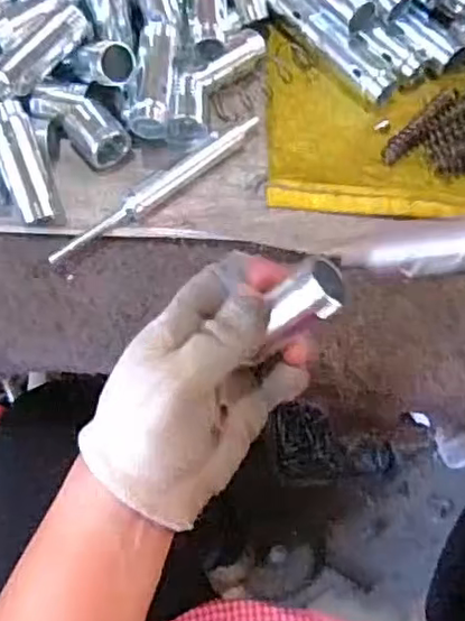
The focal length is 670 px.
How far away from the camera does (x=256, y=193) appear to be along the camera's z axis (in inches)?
16.50

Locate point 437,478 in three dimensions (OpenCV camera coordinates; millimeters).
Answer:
(278, 227, 923)

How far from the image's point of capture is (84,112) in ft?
1.34

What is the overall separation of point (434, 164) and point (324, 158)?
6.8 centimetres

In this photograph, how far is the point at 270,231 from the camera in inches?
16.04

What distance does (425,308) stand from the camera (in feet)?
1.29

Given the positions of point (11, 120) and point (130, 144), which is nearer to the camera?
point (11, 120)

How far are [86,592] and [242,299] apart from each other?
0.464 feet

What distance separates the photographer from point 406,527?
36.03 inches

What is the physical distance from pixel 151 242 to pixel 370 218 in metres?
0.13

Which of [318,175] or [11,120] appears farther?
[318,175]

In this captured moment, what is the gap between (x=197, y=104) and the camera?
41.9 cm

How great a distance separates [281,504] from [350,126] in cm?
57.7

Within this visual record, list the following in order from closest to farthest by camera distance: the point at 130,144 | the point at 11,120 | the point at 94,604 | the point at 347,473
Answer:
the point at 94,604, the point at 11,120, the point at 130,144, the point at 347,473

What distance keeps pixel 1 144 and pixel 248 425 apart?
0.702ft

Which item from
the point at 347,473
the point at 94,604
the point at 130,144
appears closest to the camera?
the point at 94,604

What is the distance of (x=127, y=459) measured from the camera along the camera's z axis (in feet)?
0.90

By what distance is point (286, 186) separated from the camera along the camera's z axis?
409mm

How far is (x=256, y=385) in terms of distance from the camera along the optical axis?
31.8cm

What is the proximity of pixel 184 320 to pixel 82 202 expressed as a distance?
0.15 metres

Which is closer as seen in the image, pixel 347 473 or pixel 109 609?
pixel 109 609

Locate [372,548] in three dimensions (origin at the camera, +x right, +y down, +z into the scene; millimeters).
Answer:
(187, 317, 906)

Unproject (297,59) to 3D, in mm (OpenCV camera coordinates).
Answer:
(45, -175, 464)
